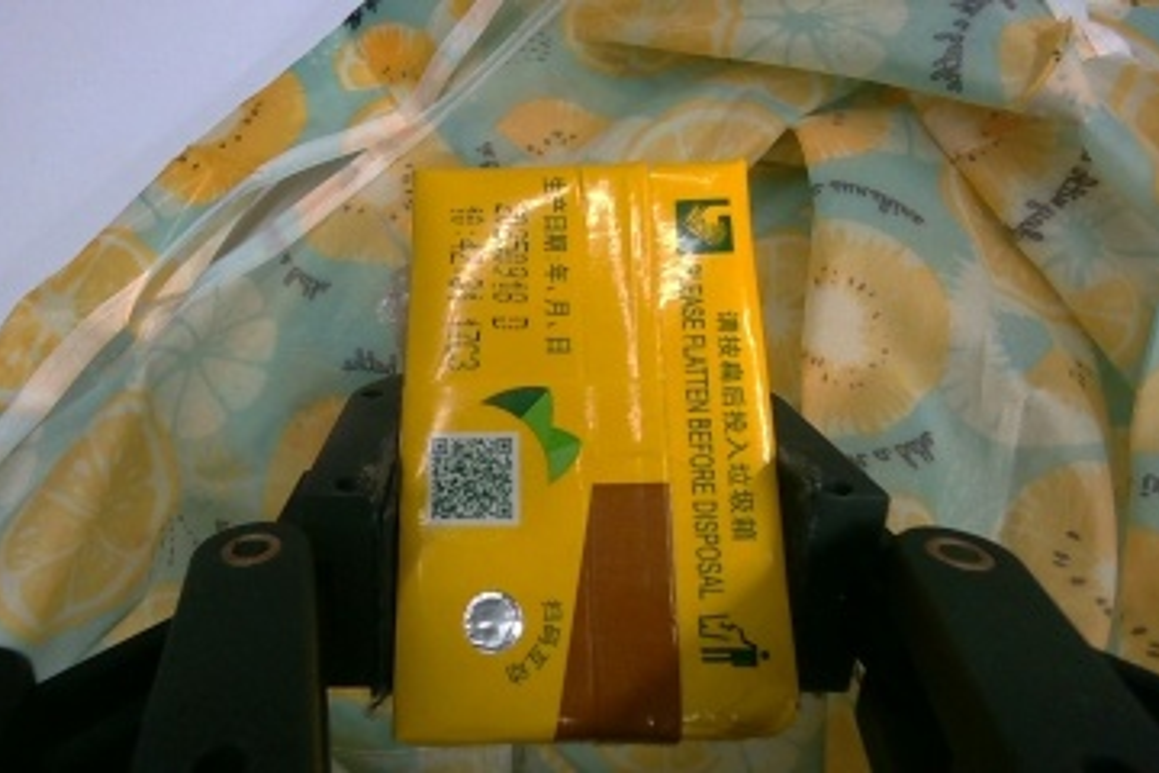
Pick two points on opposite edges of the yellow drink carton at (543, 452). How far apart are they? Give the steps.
Physical size ≈ 4.3 cm
Edges: (400, 452), (774, 452)
Size in the image = 774 - 400 = 374 px
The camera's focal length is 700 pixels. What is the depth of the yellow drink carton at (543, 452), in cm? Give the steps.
Distance from the camera = focal length · physical size / size in the image = 700 · 4.3 / 374 = 8.0 cm
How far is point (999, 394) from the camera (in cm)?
13.6
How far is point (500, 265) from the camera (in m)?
0.087
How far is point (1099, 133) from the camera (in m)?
0.134
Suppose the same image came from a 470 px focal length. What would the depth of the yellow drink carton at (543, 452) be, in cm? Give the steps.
Distance from the camera = focal length · physical size / size in the image = 470 · 4.3 / 374 = 5.4 cm
